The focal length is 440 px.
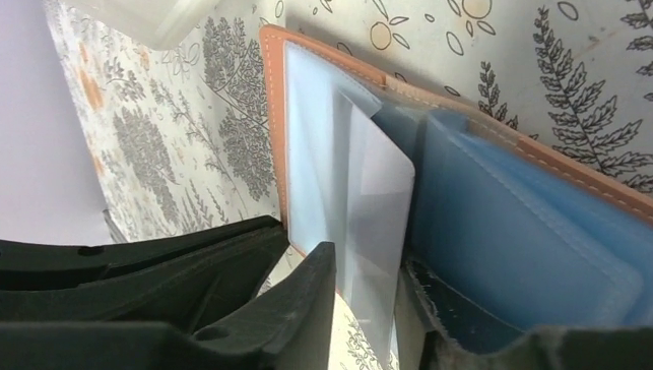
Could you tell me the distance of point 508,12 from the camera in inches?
3.78

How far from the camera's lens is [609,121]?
0.279 ft

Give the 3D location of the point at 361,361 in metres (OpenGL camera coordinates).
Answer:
(0.016, -0.083, -0.203)

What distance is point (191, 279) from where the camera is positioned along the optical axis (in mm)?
186

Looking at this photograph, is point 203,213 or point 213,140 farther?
point 203,213

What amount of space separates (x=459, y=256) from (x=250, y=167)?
14.0 cm

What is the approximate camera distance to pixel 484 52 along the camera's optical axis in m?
0.104

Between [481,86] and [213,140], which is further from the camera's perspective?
[213,140]

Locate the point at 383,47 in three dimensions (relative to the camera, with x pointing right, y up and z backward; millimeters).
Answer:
(17, 41, -130)

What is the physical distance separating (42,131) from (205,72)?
50.3 cm

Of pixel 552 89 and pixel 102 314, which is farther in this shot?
pixel 102 314

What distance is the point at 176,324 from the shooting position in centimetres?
19.0

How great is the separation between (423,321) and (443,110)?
6.0 cm

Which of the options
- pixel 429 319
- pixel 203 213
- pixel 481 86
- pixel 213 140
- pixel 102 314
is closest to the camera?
pixel 429 319

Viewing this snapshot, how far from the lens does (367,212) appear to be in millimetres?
136

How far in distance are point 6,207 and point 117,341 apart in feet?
2.426

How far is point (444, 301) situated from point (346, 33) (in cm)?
9.0

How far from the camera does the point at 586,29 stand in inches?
3.30

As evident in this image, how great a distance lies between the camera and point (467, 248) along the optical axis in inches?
4.43

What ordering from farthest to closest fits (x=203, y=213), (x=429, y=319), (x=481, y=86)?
(x=203, y=213) > (x=481, y=86) > (x=429, y=319)

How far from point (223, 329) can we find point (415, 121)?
0.234ft

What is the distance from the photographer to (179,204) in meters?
0.361

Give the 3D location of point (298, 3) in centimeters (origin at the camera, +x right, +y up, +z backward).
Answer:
(-1.0, 6.3, -15.6)
